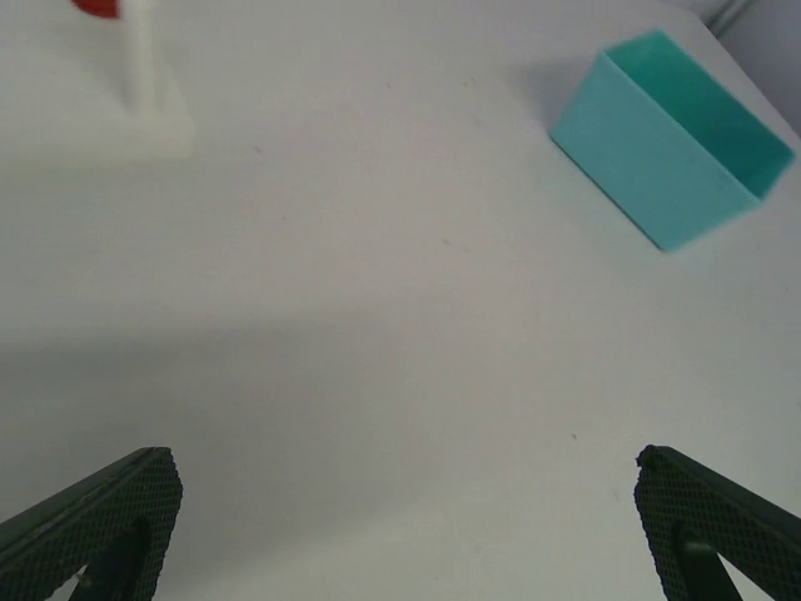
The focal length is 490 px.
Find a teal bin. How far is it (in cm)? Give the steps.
Location: (682, 157)
Endpoints: (590, 74), (740, 212)
Apparent size = √((740 - 590)² + (212 - 74)²) = 204 px
Physical size ≈ 13.2 cm
Depth = focal length × physical size / apparent size = 490 × 13.2 / 204 = 31.7 cm
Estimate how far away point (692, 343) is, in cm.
32.3
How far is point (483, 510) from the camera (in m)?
0.22
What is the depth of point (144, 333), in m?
0.20
